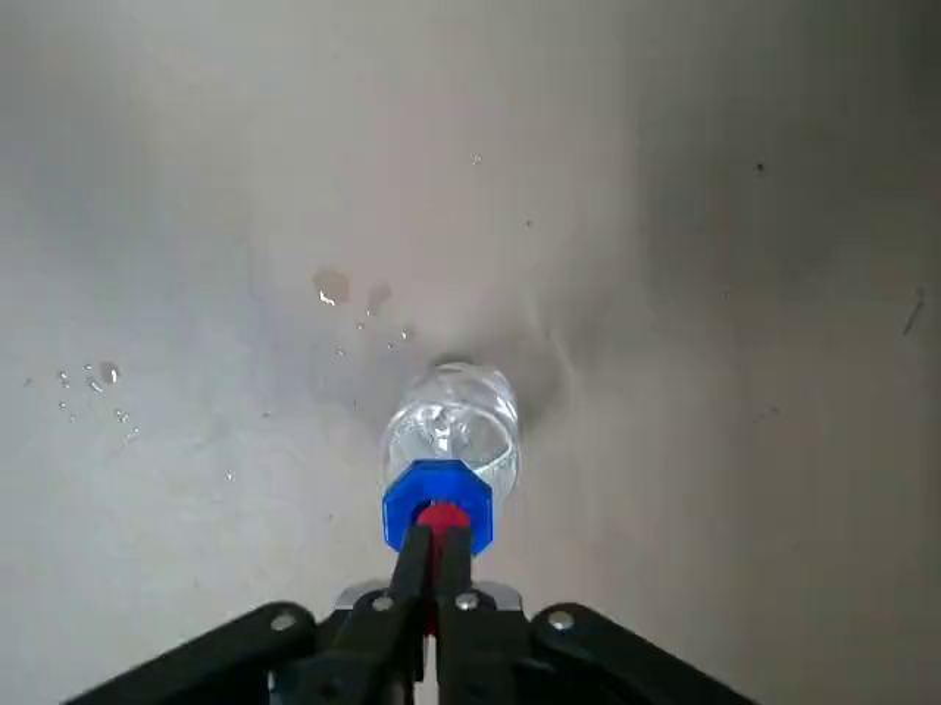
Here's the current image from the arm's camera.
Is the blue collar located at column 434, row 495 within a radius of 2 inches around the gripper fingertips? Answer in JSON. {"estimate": true}
